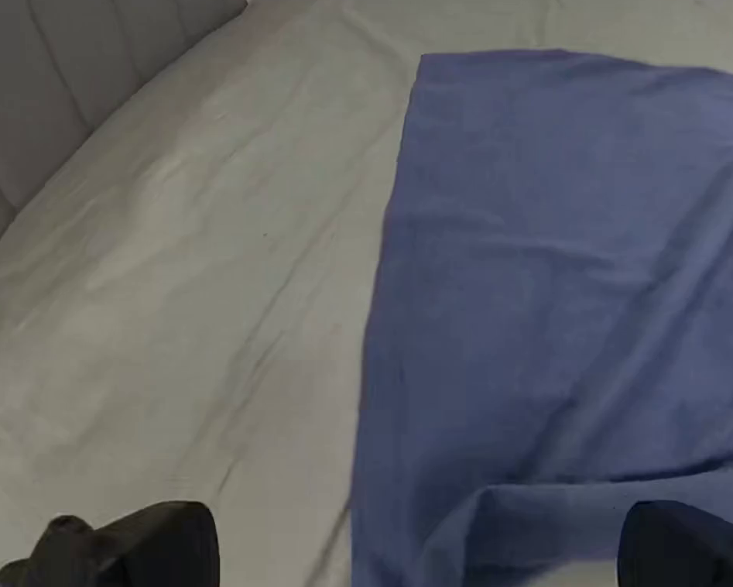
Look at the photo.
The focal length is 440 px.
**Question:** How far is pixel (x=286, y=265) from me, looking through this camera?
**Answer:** 241 mm.

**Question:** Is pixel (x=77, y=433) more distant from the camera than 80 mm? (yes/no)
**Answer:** Yes.

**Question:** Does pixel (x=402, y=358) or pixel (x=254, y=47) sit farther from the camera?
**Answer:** Pixel (x=254, y=47).

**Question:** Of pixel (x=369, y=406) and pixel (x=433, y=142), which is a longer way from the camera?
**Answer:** Pixel (x=433, y=142).

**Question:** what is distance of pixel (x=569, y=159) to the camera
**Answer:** 260 mm.

